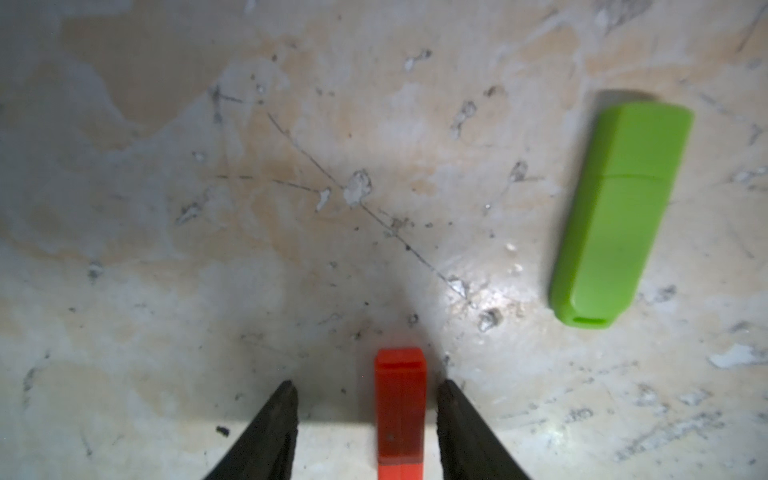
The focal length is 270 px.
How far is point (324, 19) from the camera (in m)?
0.07
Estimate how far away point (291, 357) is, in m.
0.09
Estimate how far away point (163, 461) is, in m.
0.11
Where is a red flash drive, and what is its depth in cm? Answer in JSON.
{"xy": [401, 364], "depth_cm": 8.6}
